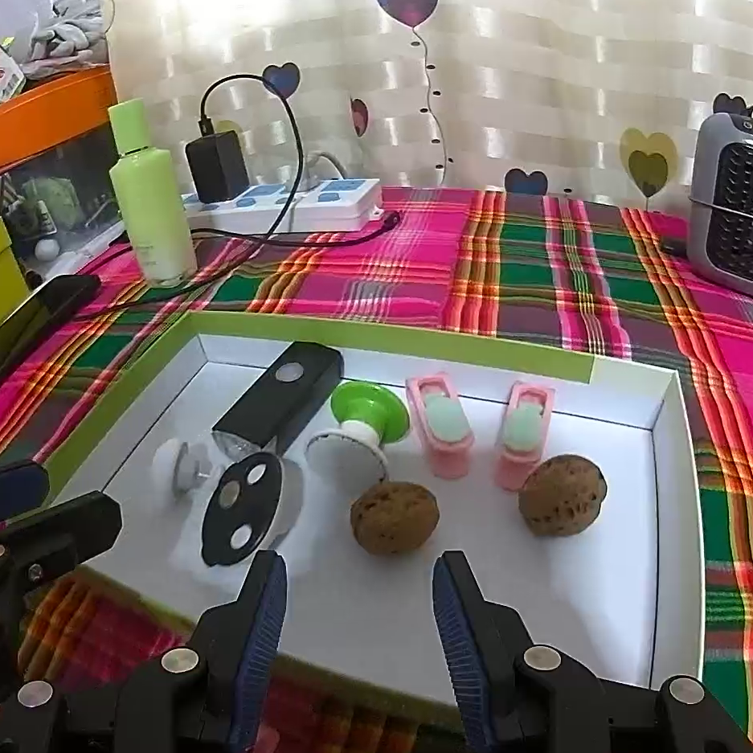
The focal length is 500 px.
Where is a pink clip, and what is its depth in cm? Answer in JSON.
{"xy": [449, 448], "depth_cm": 17.9}
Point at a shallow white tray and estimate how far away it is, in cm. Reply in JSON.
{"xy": [615, 596], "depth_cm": 14.8}
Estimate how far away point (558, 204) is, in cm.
39.6
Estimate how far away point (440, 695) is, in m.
0.136
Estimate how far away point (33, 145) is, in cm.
38.6
